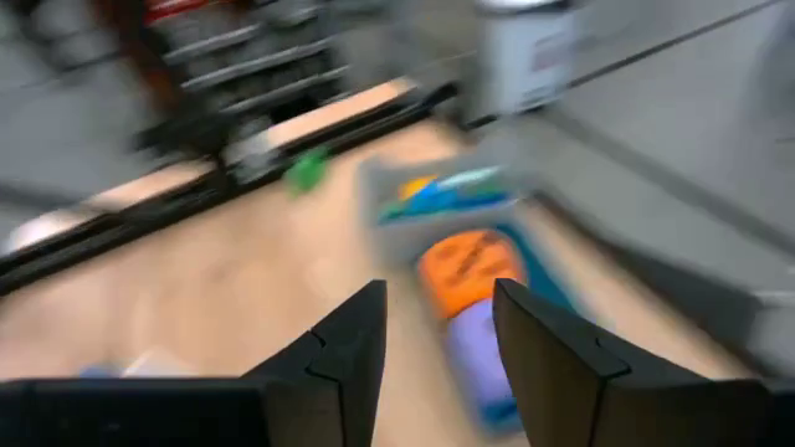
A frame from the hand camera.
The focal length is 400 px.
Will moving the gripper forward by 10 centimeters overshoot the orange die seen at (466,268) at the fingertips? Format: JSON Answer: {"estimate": false}
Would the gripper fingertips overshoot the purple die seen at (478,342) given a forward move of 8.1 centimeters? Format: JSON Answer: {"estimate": false}
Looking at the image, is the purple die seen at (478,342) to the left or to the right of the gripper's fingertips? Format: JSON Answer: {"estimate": "right"}
